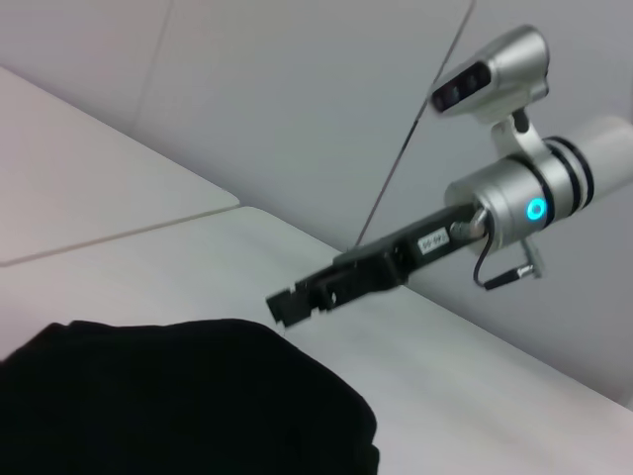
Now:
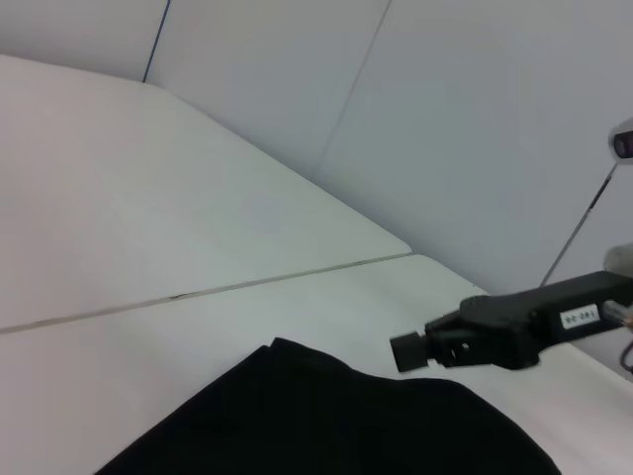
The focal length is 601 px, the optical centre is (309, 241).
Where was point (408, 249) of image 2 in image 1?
[237, 201]
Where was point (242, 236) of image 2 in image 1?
[40, 202]
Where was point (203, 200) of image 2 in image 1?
out of view
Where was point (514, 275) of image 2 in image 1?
[341, 219]
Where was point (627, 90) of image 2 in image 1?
[428, 31]
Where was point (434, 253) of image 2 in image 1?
[265, 204]
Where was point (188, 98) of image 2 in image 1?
out of view
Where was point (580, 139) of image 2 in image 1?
[389, 81]
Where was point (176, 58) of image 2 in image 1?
out of view
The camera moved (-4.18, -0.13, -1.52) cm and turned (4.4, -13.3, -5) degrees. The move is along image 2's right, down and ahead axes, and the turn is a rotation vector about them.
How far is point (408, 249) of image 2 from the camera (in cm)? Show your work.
Match in image 1: (237, 201)
Lens distortion: small
Corrected for the turn = (237, 201) rotated by (-4.4, 13.3, 5) degrees = (379, 247)
Disparity in x = 379 − 408 = -29 px
Pixels from centre = 379 − 309 = 70 px
Depth = (focal length × move right − pixels from centre × move ahead) / disparity = (601 × (-4.18) − 70 × (-1.52)) / (-29) = (-2512.18 − (-106.4)) / (-29) = -2405.78 / (-29) = 83.0 cm
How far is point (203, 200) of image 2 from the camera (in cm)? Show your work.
Match in image 1: out of view, so can't triangulate
Estimated depth ≈ 67.6 cm
